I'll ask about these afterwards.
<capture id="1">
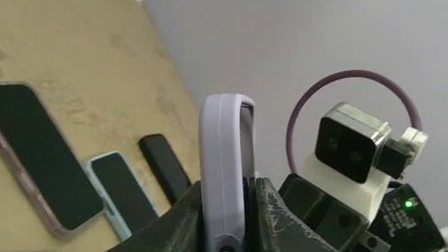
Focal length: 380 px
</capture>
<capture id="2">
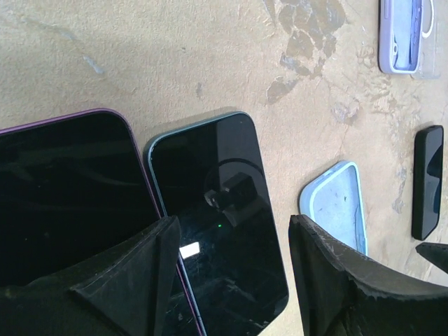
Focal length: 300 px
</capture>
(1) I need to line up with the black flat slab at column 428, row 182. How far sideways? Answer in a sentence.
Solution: The arm's lateral step to align the jaws with the black flat slab at column 428, row 182 is 0.238 m right.
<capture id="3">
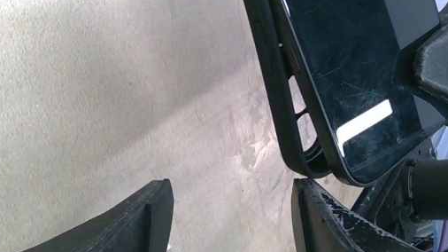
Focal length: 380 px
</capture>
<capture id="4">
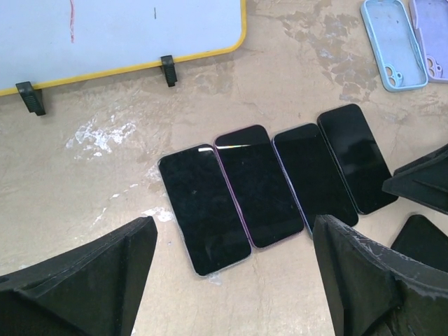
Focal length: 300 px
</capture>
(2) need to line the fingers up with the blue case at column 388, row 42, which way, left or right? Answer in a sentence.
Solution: In the photo, the blue case at column 388, row 42 is found to the right of the gripper.
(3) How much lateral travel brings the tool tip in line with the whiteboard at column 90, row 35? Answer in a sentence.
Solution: The side-to-side move that centers the gripper on the whiteboard at column 90, row 35 is 0.159 m left.
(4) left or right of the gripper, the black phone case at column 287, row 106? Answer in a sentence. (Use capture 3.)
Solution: Relative to the end effector, the black phone case at column 287, row 106 falls on the right.
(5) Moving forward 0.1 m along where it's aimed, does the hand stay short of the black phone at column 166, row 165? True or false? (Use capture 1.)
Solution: True.
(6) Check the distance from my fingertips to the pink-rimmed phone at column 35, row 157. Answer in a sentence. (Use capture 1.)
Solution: The distance from the fingertips to the pink-rimmed phone at column 35, row 157 is 0.258 m.
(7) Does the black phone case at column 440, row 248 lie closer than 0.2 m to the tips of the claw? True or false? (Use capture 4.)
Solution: False.
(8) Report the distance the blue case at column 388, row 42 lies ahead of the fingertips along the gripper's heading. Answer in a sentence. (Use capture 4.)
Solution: The axial distance from the jaws to the blue case at column 388, row 42 is 0.375 m.
